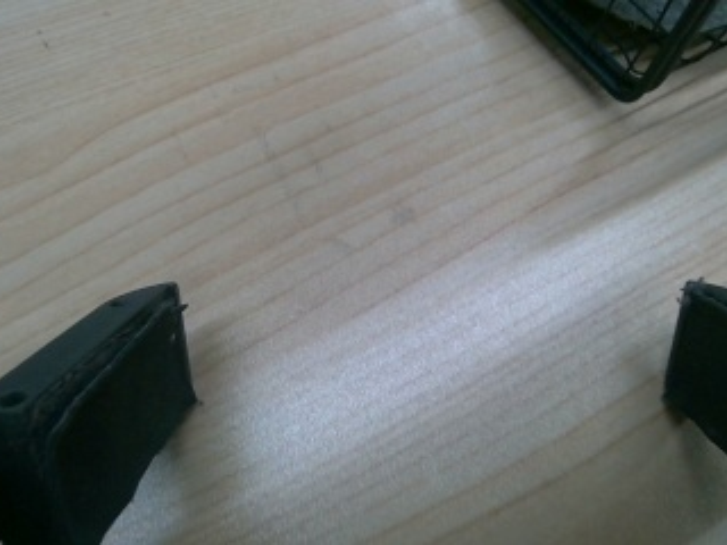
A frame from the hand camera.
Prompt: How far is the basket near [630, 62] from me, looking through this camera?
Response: Roughly 12.6 cm

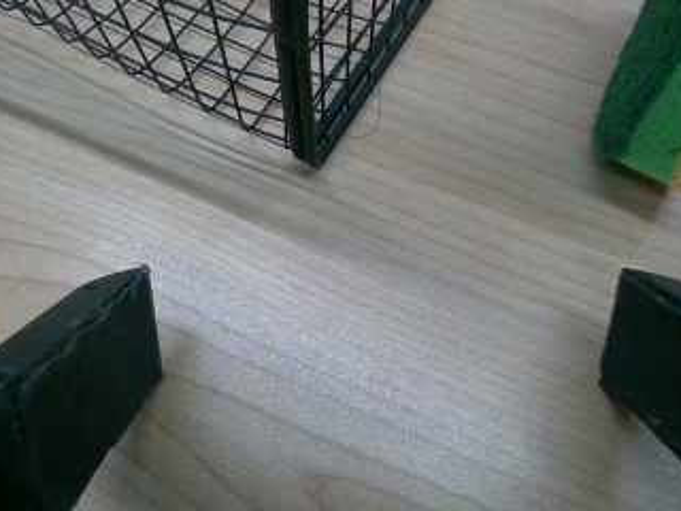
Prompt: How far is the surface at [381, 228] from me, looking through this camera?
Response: Roughly 11.1 cm

